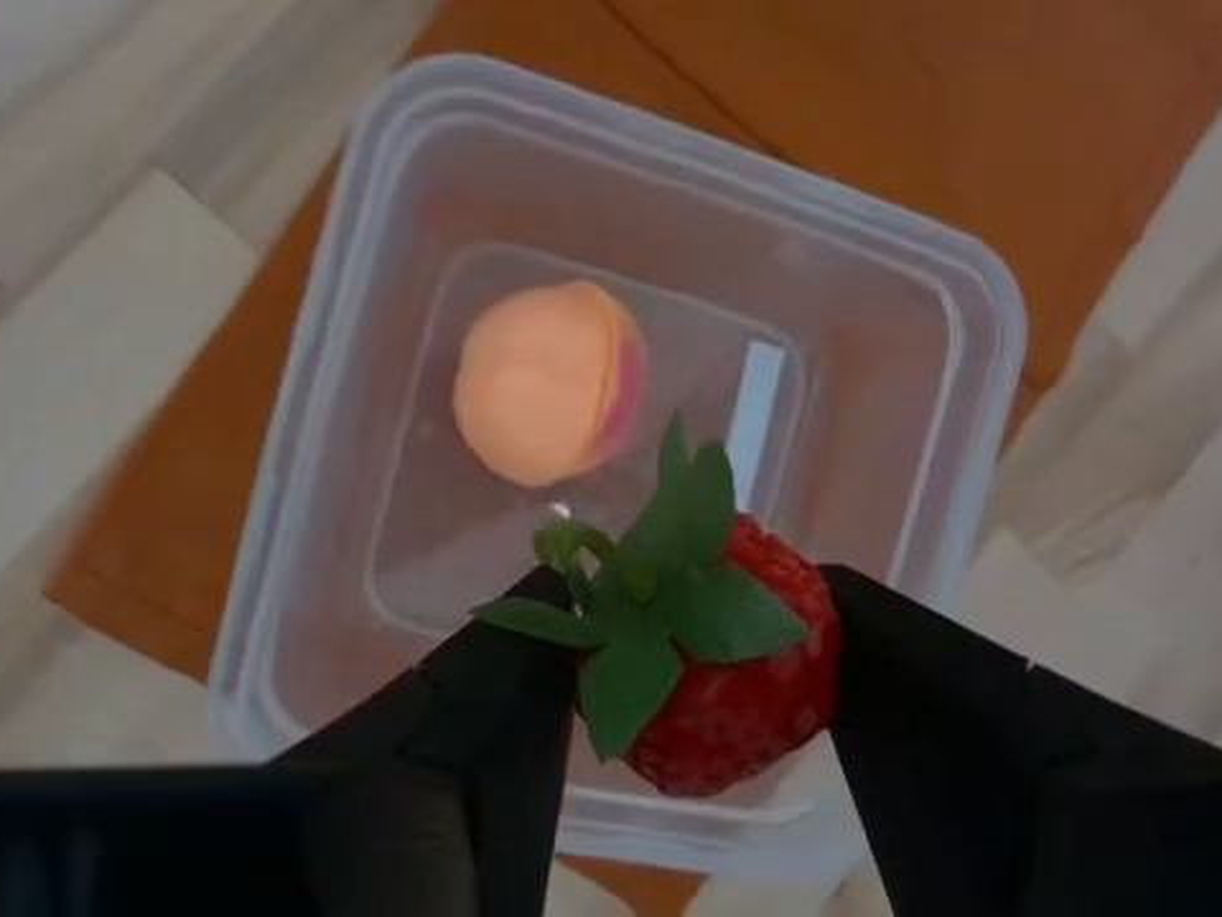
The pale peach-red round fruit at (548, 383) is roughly 5cm across.
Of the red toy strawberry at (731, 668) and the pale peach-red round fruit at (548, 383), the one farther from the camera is the pale peach-red round fruit.
